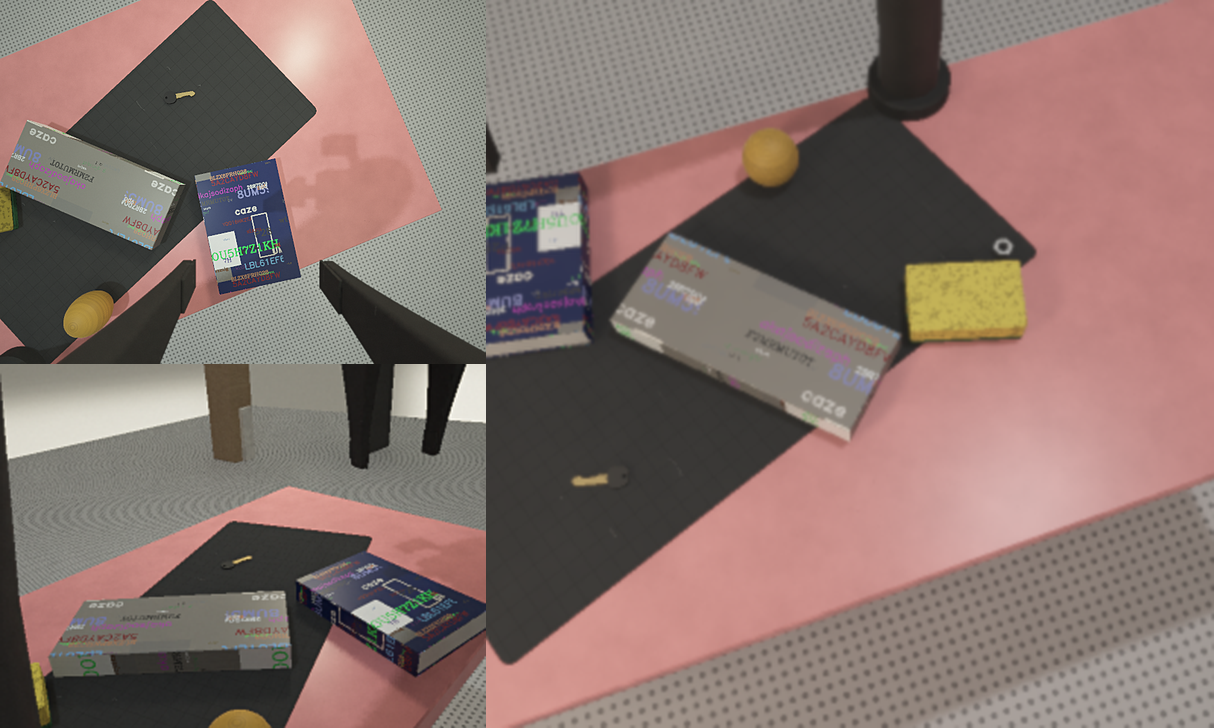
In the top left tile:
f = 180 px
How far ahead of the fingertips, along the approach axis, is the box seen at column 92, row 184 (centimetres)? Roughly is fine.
16 cm ahead.
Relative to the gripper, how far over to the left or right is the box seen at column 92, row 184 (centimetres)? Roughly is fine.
Around 23 cm left.
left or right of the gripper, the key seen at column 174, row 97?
For the key seen at column 174, row 97, it's left.
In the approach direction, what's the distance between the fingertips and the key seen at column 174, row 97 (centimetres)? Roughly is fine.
About 19 cm.
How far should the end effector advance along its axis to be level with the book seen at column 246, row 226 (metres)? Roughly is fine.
The book seen at column 246, row 226 is 0.15 m ahead.
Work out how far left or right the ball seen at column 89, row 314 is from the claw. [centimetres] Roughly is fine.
I'd say 22 cm left.
